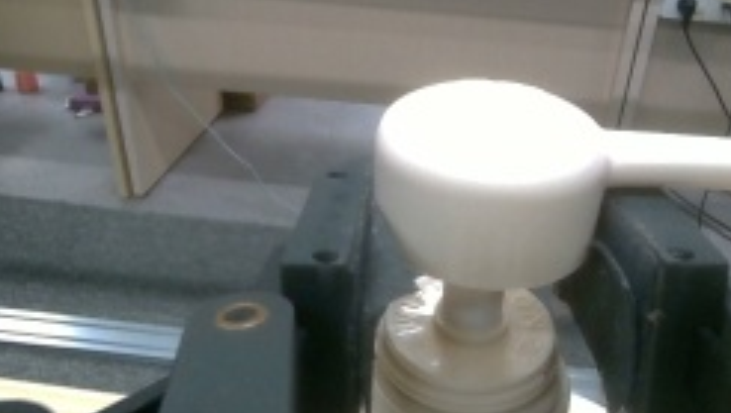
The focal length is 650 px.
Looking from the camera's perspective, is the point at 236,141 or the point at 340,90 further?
the point at 236,141

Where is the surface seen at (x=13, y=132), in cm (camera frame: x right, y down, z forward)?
(-108.0, -23.3, 206.7)

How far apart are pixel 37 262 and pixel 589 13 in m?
1.35

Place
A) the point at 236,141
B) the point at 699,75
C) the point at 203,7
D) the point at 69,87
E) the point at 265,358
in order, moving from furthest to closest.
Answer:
1. the point at 69,87
2. the point at 236,141
3. the point at 203,7
4. the point at 699,75
5. the point at 265,358

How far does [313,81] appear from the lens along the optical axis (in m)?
1.53

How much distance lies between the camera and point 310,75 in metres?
1.53

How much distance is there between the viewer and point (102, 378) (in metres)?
1.30

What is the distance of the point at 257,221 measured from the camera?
5.521 ft

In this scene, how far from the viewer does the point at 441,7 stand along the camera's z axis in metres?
1.38

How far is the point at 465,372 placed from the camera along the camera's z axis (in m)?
0.09

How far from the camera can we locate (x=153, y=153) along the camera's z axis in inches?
69.60

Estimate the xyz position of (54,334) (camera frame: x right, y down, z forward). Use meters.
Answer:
(-0.614, 0.252, 1.354)

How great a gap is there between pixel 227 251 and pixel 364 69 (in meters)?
0.54

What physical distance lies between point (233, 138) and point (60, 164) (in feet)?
1.59

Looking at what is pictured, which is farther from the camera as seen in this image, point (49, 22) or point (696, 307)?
point (49, 22)

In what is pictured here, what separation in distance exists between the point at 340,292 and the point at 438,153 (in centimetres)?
2.1

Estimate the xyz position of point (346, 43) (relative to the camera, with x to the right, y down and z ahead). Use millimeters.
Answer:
(-41, -374, 1464)

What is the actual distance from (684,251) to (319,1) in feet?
4.70

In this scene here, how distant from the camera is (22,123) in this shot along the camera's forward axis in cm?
211.9

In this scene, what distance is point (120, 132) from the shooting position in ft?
5.45

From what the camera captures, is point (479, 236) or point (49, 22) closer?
point (479, 236)

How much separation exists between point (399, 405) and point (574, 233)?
0.03 m

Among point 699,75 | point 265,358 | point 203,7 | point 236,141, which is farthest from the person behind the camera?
point 236,141
